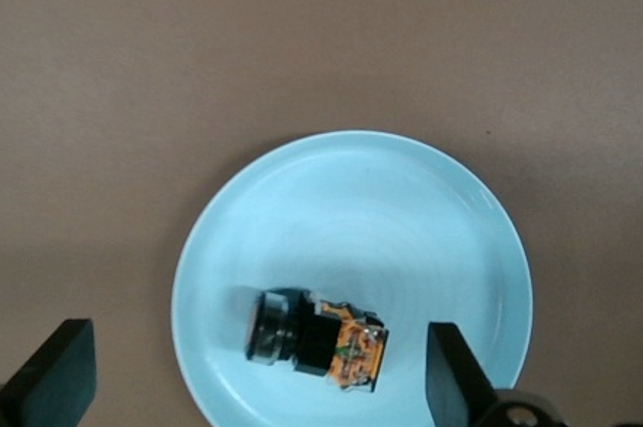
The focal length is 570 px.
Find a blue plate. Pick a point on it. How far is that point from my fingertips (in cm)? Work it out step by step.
Where the fingertips would meet: pixel (260, 352), depth ≈ 16.4 cm
Blue plate: pixel (370, 220), depth ≈ 30.4 cm
Ahead = object depth - fingertip depth = 30.4 - 16.4 = 14.0 cm
Right of the fingertips ≈ 5.0 cm
Down from the fingertips ≈ -1.9 cm
Straight-line distance = sqrt(ahead^2 + right^2 + down^2) = sqrt(14.0^2 + 5.0^2 + (-1.9)^2) = 15.0 cm
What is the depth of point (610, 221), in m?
0.316
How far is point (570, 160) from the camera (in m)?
0.314
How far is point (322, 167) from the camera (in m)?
0.298
